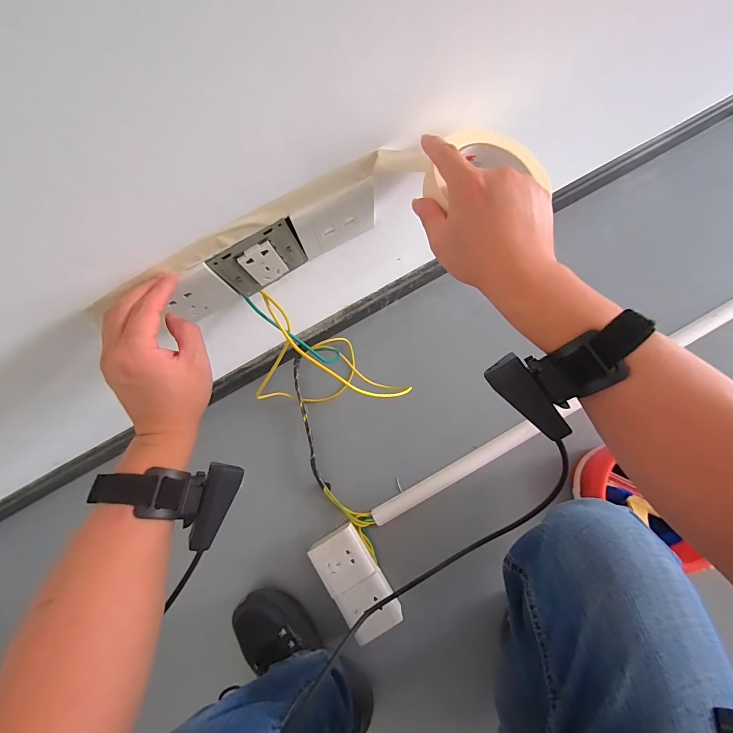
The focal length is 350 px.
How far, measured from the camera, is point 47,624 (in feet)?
0.687

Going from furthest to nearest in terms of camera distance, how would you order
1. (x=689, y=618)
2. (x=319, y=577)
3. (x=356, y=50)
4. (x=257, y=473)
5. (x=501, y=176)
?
1. (x=356, y=50)
2. (x=257, y=473)
3. (x=319, y=577)
4. (x=689, y=618)
5. (x=501, y=176)

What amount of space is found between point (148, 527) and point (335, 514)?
44.5 cm

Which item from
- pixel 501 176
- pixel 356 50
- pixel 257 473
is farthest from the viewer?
pixel 356 50

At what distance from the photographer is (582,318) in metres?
0.224

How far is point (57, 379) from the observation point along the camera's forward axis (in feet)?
1.226

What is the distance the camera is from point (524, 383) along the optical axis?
10.31 inches

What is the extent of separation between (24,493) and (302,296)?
0.617 meters

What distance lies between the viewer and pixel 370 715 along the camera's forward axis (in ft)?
1.929

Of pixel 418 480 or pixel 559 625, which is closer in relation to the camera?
pixel 559 625

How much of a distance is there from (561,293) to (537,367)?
54mm

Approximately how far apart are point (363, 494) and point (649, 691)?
451 mm

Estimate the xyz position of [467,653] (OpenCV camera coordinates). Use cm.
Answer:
(18.0, 51.1, 62.0)

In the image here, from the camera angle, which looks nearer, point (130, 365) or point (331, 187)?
point (130, 365)

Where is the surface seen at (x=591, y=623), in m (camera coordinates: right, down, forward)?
(0.184, 0.210, 0.285)

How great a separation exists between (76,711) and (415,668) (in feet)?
2.004

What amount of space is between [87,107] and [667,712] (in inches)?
45.74

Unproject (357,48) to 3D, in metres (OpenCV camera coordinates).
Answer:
(-0.022, -0.754, 0.827)

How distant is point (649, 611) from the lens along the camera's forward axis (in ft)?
0.905

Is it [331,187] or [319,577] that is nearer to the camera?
[331,187]

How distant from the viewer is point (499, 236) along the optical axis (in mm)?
240

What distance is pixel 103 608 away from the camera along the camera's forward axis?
0.723 feet

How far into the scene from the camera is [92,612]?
0.713 feet
